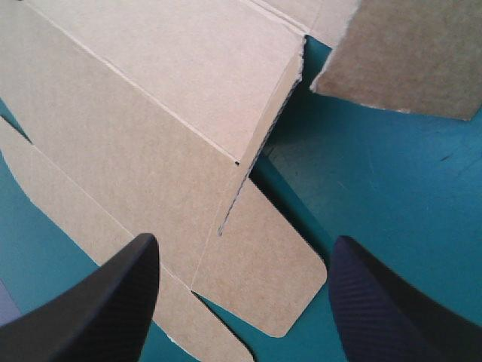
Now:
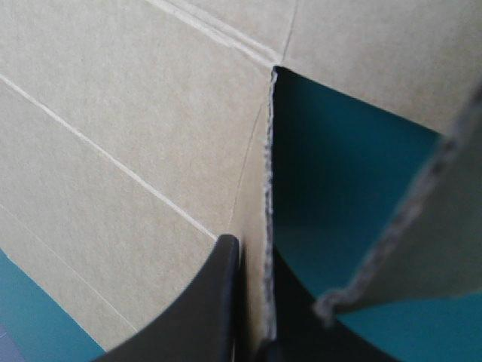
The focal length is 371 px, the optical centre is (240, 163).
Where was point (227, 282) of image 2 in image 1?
on the gripper
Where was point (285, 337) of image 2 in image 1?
on the gripper
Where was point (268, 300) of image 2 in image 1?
on the gripper
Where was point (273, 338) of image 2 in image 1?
on the gripper
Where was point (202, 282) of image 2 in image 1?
on the gripper
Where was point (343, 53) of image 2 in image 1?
out of view
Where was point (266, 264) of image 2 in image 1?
on the gripper
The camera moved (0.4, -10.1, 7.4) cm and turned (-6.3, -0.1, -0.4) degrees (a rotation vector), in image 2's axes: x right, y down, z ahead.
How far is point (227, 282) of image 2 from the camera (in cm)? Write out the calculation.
In image 1: it moves with the camera, so can't triangulate
Estimated depth ~ 8.8 cm
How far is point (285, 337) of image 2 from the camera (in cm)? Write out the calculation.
In image 1: it moves with the camera, so can't triangulate
Estimated depth ~ 6.6 cm
